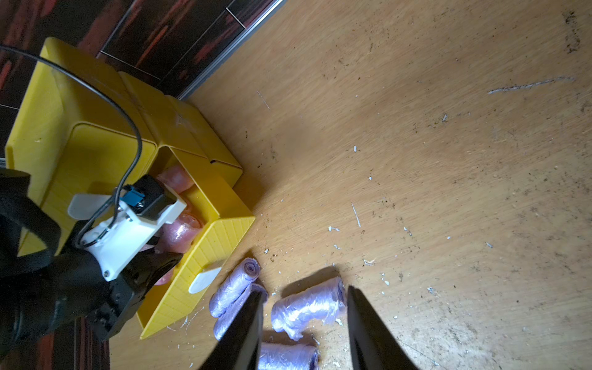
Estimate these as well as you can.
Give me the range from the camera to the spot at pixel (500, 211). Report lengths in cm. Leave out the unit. 21.6
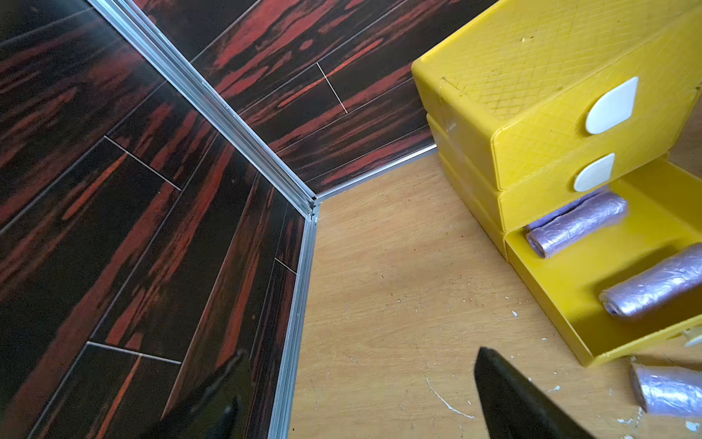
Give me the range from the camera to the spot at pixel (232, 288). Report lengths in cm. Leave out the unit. 45.0
